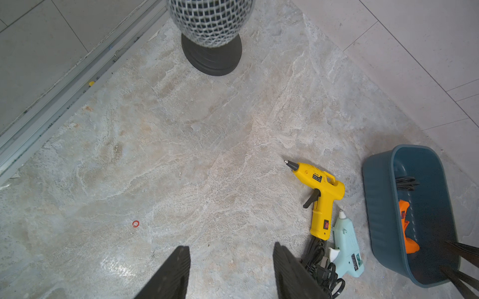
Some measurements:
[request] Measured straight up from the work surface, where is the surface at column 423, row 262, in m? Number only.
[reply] 0.019
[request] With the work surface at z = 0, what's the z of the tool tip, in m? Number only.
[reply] 0.179
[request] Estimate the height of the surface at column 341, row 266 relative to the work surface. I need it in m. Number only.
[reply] 0.019
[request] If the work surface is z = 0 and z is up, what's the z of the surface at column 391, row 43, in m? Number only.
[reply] 0.062
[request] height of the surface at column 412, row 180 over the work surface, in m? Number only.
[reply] 0.023
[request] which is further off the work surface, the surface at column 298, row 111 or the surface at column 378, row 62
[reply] surface at column 378, row 62
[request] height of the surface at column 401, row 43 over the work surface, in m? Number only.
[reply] 0.070
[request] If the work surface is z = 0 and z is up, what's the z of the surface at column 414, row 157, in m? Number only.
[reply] 0.031
